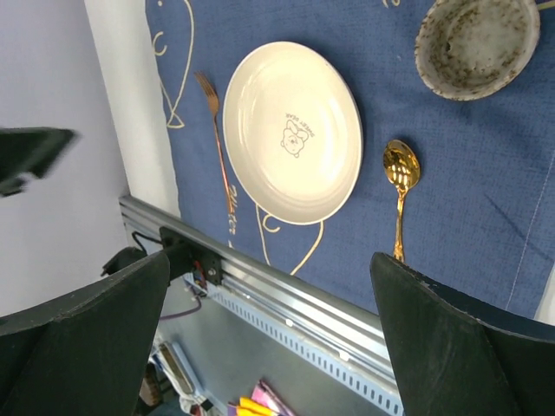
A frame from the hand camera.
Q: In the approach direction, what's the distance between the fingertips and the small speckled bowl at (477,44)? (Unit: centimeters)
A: 16.7 cm
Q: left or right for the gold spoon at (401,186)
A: right
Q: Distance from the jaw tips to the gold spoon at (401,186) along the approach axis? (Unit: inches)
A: 5.6 in
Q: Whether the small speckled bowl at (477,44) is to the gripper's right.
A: yes
